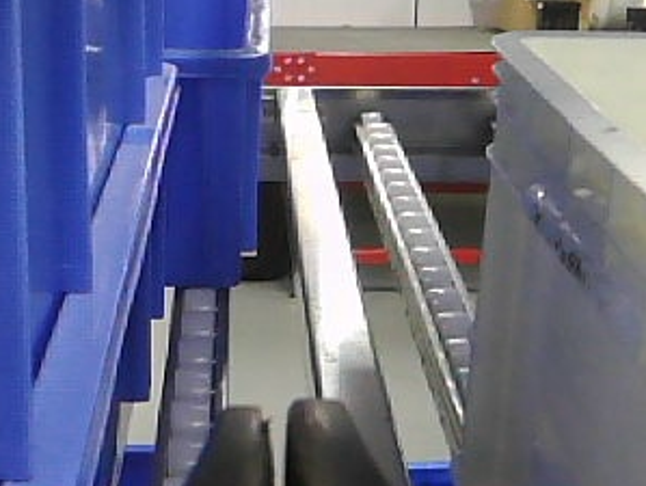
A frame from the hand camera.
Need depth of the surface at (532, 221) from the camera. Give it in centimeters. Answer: About 40.0 cm.
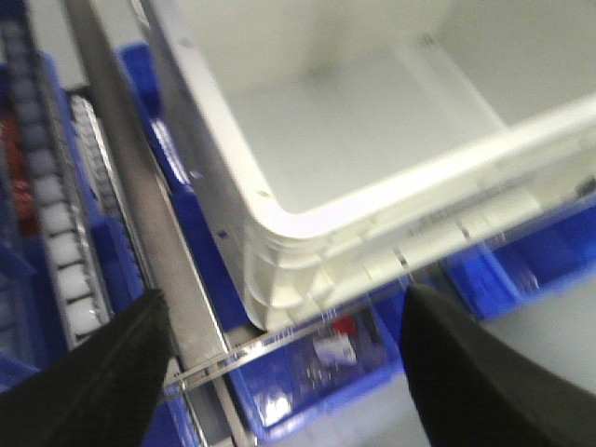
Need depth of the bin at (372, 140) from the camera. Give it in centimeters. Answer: About 52.2 cm.
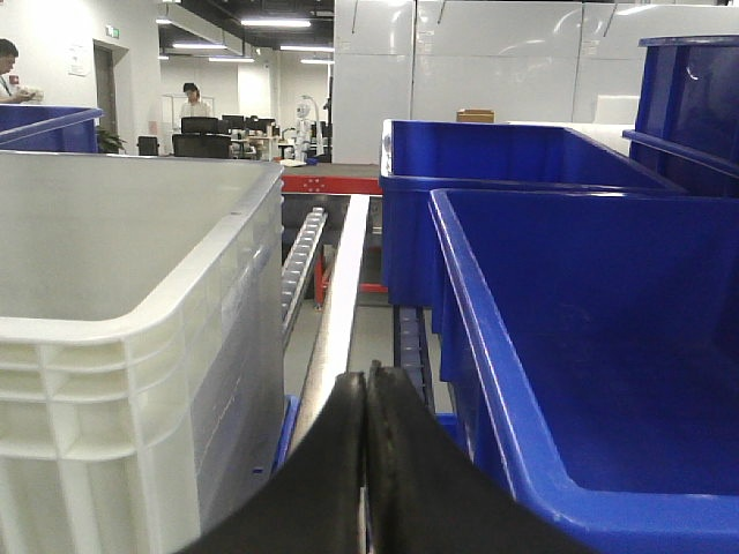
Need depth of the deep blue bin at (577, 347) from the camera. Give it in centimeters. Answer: About 64.0 cm.
